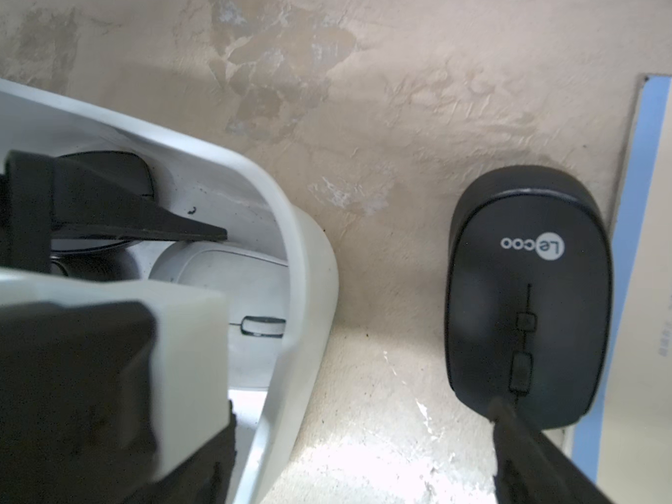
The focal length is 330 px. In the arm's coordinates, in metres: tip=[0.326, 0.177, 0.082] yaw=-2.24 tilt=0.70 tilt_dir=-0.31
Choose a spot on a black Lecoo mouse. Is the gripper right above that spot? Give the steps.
Black Lecoo mouse: pixel (527, 294)
Spot straight below the gripper: (404, 374)
Gap right in the picture ≈ 0.051 m
Gap up in the picture ≈ 0.035 m
Picture right, in the arm's axes = (cos(yaw), sin(yaw)) = (cos(-2.24), sin(-2.24)) = (-0.620, -0.784)
Picture up, in the arm's axes = (-sin(yaw), cos(yaw)) = (0.784, -0.620)
Move = gap right × picture right + gap up × picture up = 0.051 × (-0.620, -0.784) + 0.035 × (0.784, -0.620) = (-0.004, -0.062) m
Goal = tip + move = (0.326, 0.177) + (-0.004, -0.062) = (0.322, 0.115) m
Distance to move = √((-0.004)² + (-0.062)²) = 0.062 m
Lined up (within 0.02 m)? 0.062 ≥ 0.02, so no
